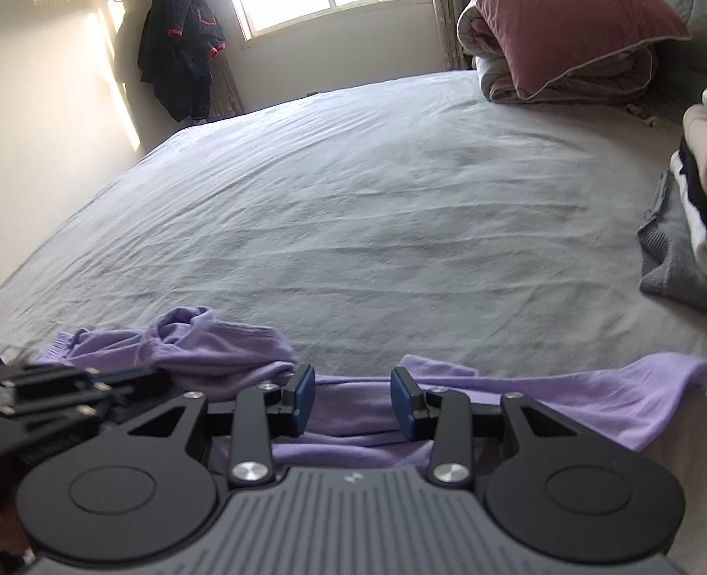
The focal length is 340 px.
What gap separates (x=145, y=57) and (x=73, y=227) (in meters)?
1.812

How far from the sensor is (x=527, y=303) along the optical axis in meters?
0.231

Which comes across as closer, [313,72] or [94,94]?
[94,94]

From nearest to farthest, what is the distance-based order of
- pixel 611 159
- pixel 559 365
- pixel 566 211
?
pixel 559 365
pixel 566 211
pixel 611 159

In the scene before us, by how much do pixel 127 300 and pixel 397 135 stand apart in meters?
0.528

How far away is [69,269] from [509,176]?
836 mm

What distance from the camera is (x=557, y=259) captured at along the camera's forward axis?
256mm

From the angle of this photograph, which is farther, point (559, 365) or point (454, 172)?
point (454, 172)

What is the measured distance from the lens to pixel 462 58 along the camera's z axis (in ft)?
5.740

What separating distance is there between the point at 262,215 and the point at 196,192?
29.1 centimetres

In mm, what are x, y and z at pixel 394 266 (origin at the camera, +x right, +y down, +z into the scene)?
(36, -19, 303)

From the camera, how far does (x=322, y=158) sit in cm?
58.9

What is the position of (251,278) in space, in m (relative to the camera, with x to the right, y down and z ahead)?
(-0.105, -0.009, 0.344)

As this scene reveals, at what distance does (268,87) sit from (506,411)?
2826 millimetres

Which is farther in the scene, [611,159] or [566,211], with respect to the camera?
[611,159]

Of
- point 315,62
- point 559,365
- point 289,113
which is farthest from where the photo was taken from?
point 315,62

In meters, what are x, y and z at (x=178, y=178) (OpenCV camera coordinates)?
(-0.472, -0.295, 0.805)

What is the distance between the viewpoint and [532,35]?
1.467 ft

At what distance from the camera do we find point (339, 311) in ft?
0.901

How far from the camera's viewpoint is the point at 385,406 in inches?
6.14

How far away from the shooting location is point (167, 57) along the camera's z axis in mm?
1760

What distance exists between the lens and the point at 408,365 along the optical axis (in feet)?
0.703

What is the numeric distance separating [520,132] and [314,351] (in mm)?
496
